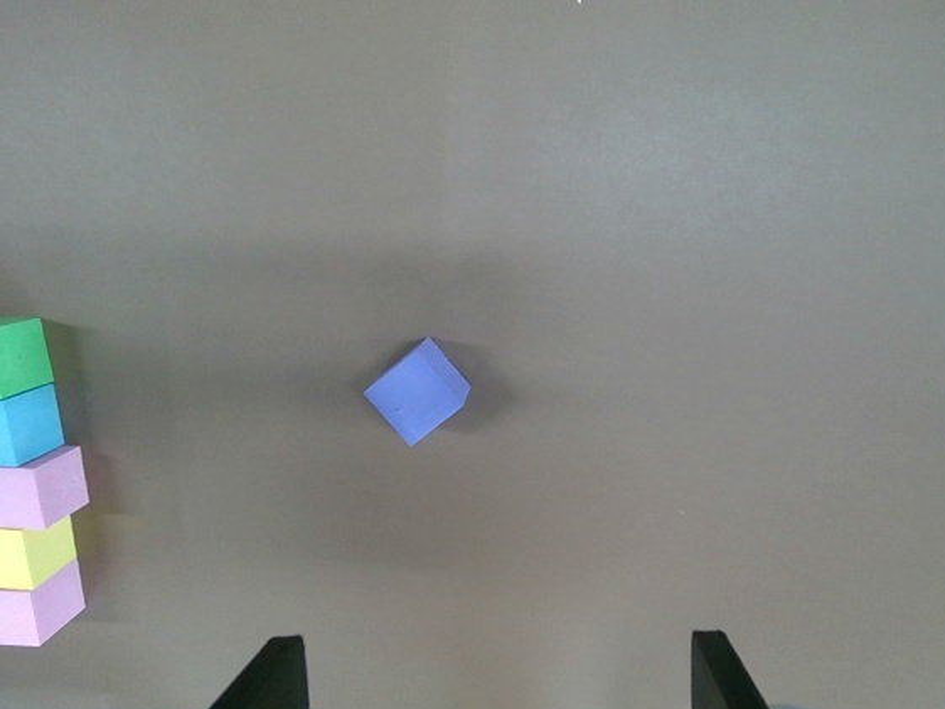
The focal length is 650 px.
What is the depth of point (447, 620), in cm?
67.5
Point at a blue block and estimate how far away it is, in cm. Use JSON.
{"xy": [421, 391], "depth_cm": 53.8}
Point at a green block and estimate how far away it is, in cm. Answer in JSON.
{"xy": [24, 352], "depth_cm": 56.7}
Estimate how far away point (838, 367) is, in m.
0.587
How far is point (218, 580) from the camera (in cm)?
66.6
